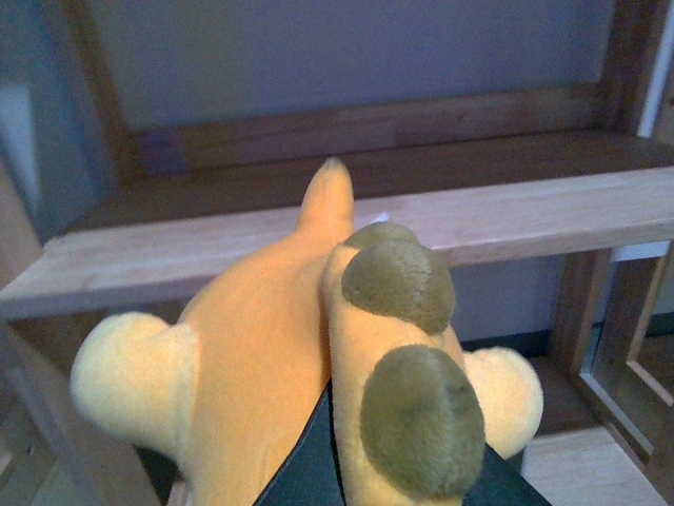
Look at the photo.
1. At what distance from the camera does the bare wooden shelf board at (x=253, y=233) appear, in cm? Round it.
About 34 centimeters.
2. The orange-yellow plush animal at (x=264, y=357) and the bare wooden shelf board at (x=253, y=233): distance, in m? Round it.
About 0.24 meters.
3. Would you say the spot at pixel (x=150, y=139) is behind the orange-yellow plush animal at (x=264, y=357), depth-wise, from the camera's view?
Yes.
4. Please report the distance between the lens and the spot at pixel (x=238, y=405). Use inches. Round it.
About 4 inches.
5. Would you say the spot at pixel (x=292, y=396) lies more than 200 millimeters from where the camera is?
No.
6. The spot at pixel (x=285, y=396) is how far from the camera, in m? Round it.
About 0.10 meters.
